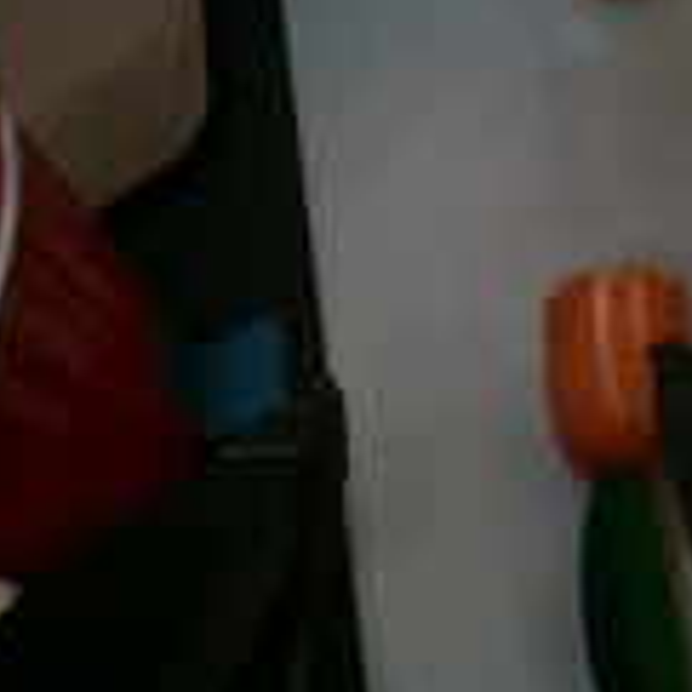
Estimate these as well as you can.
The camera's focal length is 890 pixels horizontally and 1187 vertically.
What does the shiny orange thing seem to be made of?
Glossy plastic or painted wood
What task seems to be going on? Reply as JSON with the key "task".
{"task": "unclear, possibly handling objects on a table"}
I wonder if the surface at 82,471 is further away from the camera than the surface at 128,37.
No.
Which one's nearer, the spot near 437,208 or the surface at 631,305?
surface at 631,305
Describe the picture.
A dim, blurry view shows a shiny orange object with a dark green part below it on a pale grey surface at right, with dark shapes, something red, a blue patch and a tan shape at left.
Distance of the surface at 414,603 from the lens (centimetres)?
24.3
